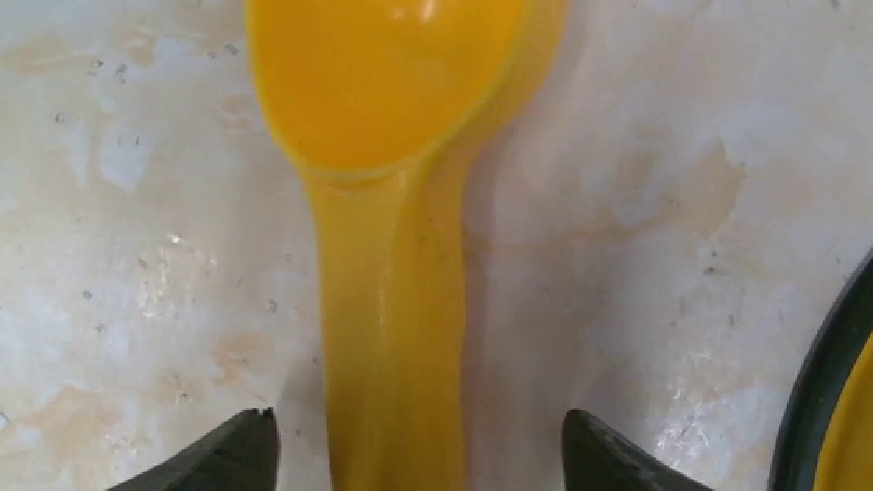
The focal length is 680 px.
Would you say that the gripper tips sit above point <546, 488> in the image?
Yes.
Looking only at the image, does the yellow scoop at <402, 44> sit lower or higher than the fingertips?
Higher.
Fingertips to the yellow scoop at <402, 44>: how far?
Approx. 78 mm.
